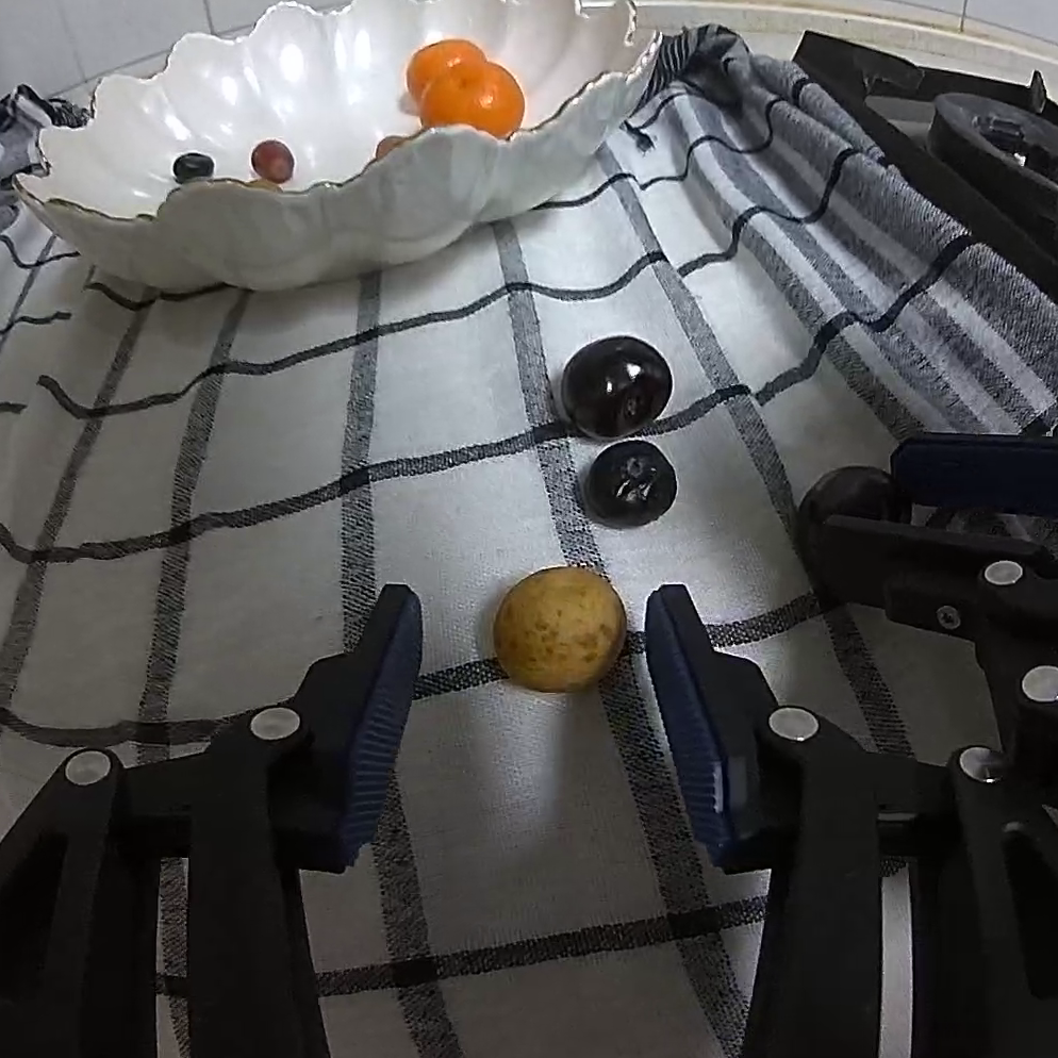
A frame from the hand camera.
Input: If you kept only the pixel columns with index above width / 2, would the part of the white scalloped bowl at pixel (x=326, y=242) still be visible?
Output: no
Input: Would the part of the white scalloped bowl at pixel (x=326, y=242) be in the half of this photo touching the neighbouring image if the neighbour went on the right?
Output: no
